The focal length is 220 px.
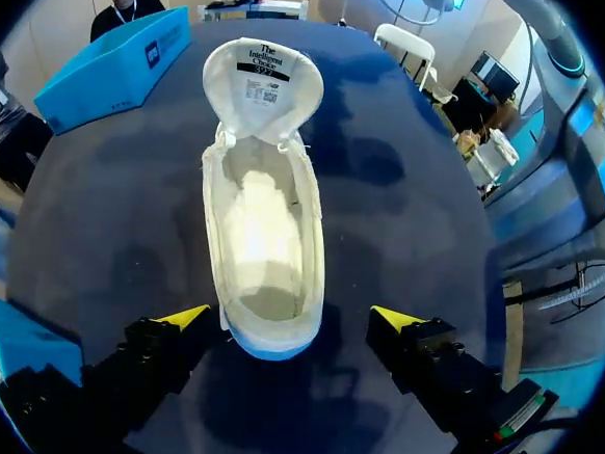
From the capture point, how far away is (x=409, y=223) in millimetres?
266

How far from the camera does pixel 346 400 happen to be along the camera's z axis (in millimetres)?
173

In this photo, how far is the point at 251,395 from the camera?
0.164 m

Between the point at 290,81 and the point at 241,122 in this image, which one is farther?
the point at 241,122

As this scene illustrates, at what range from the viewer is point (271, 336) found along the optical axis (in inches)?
3.54

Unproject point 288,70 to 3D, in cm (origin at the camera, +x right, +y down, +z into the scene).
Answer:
(-0.7, -9.2, 10.5)

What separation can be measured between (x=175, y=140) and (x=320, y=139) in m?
0.211

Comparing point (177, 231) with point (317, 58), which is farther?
point (317, 58)

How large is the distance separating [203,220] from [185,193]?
0.148 ft

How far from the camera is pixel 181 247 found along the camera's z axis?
0.682 feet

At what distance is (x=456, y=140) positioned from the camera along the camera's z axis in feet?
4.986

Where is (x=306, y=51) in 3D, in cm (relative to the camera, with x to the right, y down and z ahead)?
(1.6, -45.1, 43.2)

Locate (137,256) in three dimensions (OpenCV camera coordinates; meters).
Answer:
(-0.183, 0.033, 0.194)

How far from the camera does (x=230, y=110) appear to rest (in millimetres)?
128

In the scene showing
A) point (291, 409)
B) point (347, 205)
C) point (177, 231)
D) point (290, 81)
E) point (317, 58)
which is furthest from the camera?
point (317, 58)

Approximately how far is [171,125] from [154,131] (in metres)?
0.029

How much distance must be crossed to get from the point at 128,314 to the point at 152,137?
0.253 metres

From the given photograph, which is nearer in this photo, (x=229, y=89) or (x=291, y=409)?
(x=229, y=89)

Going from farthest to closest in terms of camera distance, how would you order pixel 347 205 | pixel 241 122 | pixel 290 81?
pixel 347 205, pixel 241 122, pixel 290 81

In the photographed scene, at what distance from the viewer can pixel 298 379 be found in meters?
0.178

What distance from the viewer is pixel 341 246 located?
0.238m

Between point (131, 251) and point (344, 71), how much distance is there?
531 mm

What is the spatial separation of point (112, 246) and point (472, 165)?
222.0 cm
